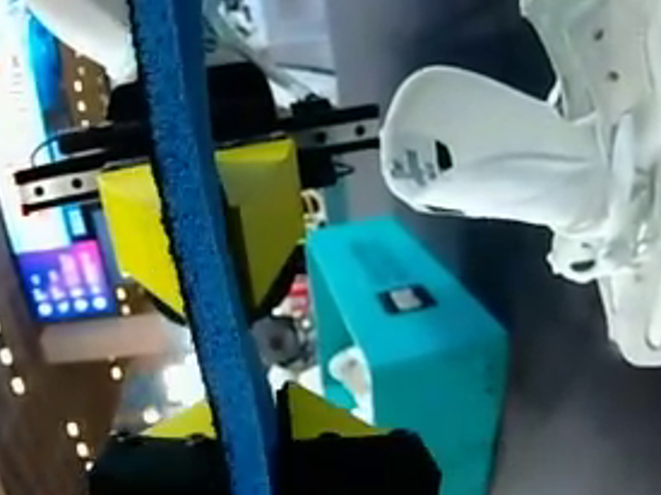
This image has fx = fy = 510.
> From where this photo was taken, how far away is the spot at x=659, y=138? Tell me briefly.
The distance between the lens and the spot at x=659, y=138 is 14.6 cm.
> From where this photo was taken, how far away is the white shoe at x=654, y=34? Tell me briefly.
The distance between the lens and the white shoe at x=654, y=34 is 12.6 cm.
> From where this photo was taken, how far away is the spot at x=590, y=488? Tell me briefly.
The distance between the lens and the spot at x=590, y=488 is 33.6 cm.
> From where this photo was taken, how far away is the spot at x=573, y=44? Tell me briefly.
The distance between the lens and the spot at x=573, y=44 is 14.2 cm.
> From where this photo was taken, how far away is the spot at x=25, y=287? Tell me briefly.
The distance between the lens and the spot at x=25, y=287 is 649.6 cm.
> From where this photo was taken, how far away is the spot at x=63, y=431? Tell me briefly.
The distance between the lens and the spot at x=63, y=431 is 685.5 cm.
